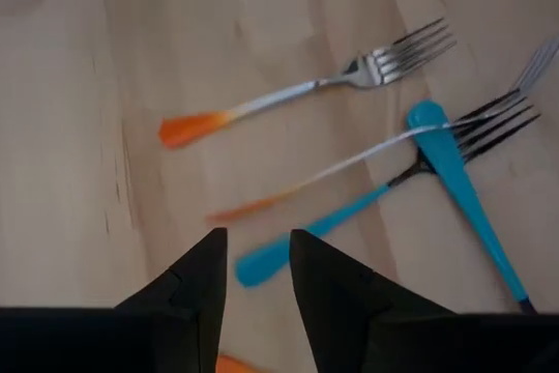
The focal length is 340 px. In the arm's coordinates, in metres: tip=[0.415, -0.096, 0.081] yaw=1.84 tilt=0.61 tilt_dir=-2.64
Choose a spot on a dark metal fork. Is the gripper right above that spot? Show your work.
Dark metal fork: at (484, 133)
Spot straight below the gripper: (275, 259)
Gap right in the picture ≈ 0.119 m
Gap up in the picture ≈ 0.068 m
Picture right, in the arm's axes = (cos(yaw), sin(yaw)) = (cos(1.84), sin(1.84)) = (-0.266, 0.964)
Picture up, in the arm's axes = (-sin(yaw), cos(yaw)) = (-0.964, -0.266)
Move = gap right · picture right + gap up · picture up = 0.119 · (-0.266, 0.964) + 0.068 · (-0.964, -0.266) = (-0.097, 0.097) m
Goal = tip + move = (0.415, -0.096) + (-0.097, 0.097) = (0.318, 0.001) m
Length of the move = √((-0.097)² + 0.097²) = 0.137 m
Lined up (within 0.02 m)? 0.137 ≥ 0.02, so no
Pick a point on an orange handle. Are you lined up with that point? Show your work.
Orange handle: at (183, 128)
Spot straight below the gripper: (275, 259)
Gap right in the picture ≈ -0.054 m
Gap up in the picture ≈ 0.080 m
Picture right, in the arm's axes = (cos(yaw), sin(yaw)) = (cos(1.84), sin(1.84)) = (-0.266, 0.964)
Picture up, in the arm's axes = (-sin(yaw), cos(yaw)) = (-0.964, -0.266)
Move = gap right · picture right + gap up · picture up = -0.054 · (-0.266, 0.964) + 0.080 · (-0.964, -0.266) = (-0.063, -0.073) m
Goal = tip + move = (0.415, -0.096) + (-0.063, -0.073) = (0.352, -0.169) m
Length of the move = √((-0.063)² + (-0.073)²) = 0.096 m
Lined up (within 0.02 m)? 0.096 ≥ 0.02, so no
